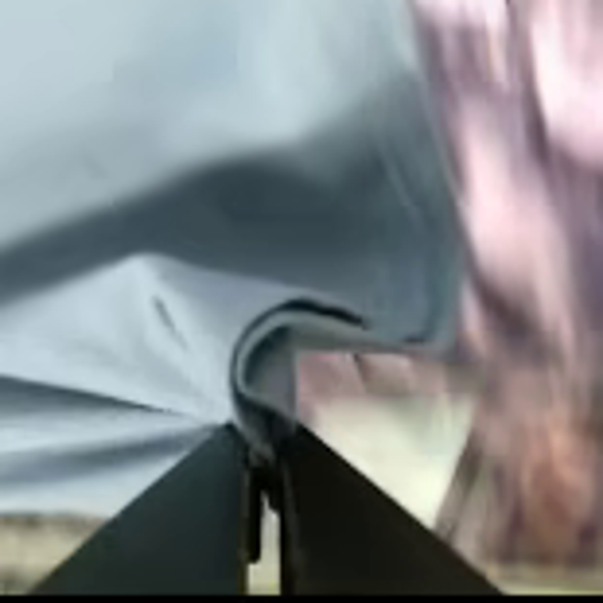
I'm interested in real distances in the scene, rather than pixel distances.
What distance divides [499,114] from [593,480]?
111 mm

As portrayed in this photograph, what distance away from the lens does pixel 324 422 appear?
0.890ft

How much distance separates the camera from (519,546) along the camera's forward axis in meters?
0.28

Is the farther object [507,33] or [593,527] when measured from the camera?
[593,527]

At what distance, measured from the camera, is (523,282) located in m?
0.23

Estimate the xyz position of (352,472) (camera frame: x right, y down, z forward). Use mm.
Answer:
(8, 26, 137)

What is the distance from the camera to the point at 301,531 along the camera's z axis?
0.13 m

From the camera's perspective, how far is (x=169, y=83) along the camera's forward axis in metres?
0.22

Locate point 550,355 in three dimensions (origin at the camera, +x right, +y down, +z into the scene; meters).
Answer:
(0.064, 0.014, 0.234)

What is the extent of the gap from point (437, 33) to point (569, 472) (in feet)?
0.43

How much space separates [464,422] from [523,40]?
0.360 ft

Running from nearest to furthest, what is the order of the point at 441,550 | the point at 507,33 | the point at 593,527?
the point at 441,550 < the point at 507,33 < the point at 593,527

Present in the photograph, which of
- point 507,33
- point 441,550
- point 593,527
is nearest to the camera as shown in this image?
point 441,550

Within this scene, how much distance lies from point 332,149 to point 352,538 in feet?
0.41

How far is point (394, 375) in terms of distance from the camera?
0.25m

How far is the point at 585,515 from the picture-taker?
0.856 ft

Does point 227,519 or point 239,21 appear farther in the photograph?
point 239,21

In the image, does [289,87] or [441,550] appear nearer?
[441,550]

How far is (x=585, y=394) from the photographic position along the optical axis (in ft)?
0.78

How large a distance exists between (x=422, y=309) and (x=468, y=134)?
0.173 ft

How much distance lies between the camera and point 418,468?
0.27m

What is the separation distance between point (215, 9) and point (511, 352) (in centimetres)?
11.4

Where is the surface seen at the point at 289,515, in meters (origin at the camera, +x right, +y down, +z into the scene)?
(-0.002, 0.033, 0.138)
